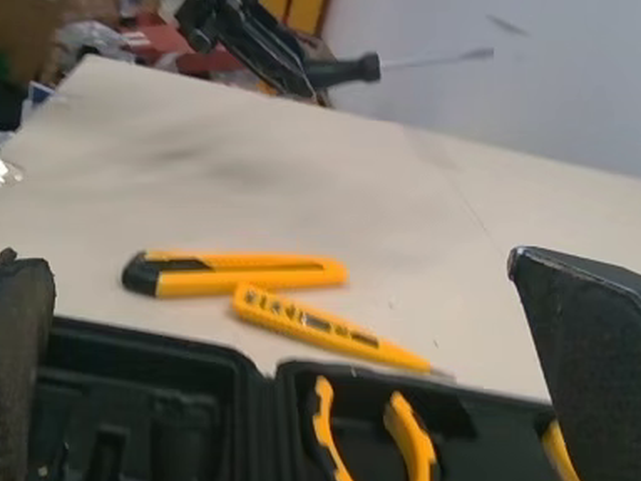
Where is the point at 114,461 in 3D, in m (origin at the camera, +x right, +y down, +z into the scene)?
(-0.072, 0.077, 0.225)

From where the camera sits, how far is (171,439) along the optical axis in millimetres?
233

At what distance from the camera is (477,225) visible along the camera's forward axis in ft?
1.846

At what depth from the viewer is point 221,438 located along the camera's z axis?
0.800 ft

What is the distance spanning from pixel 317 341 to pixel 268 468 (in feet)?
0.384

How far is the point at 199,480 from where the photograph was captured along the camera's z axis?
0.224 meters

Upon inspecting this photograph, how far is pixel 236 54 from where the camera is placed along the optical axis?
41.9 centimetres

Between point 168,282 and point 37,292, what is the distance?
10.23 inches

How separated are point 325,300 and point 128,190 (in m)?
0.155

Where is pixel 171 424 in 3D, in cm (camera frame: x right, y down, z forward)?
(-5.5, 6.7, 23.9)

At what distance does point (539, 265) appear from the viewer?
0.098m

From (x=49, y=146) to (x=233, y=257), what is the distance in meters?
0.180

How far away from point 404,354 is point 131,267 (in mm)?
151

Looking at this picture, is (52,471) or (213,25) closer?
(52,471)

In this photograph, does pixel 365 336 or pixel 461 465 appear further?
pixel 365 336

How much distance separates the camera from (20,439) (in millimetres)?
78

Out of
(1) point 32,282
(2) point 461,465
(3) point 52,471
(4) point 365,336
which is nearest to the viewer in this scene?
(1) point 32,282

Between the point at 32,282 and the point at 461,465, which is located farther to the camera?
the point at 461,465

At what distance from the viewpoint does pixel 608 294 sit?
0.081 meters

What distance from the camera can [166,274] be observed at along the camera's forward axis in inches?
13.69

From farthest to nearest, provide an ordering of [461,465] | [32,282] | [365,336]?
[365,336]
[461,465]
[32,282]

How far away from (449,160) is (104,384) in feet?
1.683

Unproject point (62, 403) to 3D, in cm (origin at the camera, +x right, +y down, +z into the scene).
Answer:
(-10.0, 6.3, 24.8)
